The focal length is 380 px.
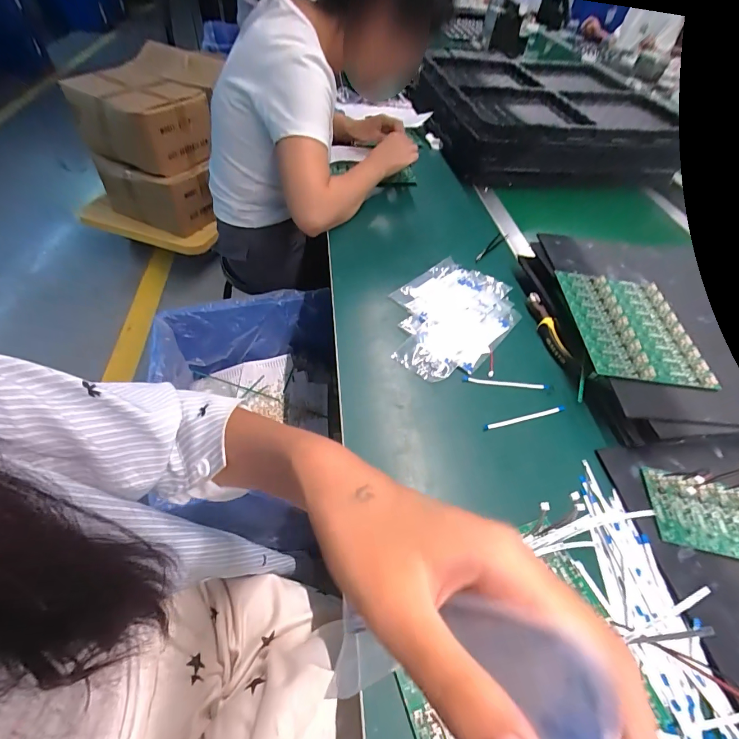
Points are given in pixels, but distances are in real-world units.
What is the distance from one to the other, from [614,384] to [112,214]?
1.605 meters

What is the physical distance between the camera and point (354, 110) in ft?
3.681

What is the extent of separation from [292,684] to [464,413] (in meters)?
0.324

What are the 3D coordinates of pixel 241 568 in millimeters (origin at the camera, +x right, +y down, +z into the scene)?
(-143, 222, 420)

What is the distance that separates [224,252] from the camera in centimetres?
87.4

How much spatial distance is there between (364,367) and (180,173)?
1128mm

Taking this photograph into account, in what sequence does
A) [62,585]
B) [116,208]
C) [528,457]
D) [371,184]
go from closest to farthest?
[62,585], [528,457], [371,184], [116,208]

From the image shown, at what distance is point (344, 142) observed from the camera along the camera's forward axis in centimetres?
89.1

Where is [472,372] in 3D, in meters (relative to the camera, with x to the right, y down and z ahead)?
(0.140, 0.004, 0.509)

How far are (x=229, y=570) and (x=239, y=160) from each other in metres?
0.704

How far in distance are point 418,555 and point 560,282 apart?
0.533 meters

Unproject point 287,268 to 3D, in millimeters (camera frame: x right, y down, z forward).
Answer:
(-200, -246, 921)

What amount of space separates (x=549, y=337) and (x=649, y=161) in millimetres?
687

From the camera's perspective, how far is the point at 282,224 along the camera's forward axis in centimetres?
81.2

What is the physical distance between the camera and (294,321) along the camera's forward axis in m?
0.810

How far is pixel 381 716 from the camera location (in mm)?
295

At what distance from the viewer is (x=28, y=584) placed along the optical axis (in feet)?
0.675

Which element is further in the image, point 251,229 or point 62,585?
point 251,229

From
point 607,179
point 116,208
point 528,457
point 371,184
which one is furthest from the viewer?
point 116,208

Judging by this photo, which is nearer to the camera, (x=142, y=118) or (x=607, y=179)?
(x=607, y=179)

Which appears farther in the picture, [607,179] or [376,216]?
[607,179]

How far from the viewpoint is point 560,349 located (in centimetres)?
54.4

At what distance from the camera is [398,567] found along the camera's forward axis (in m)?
0.126
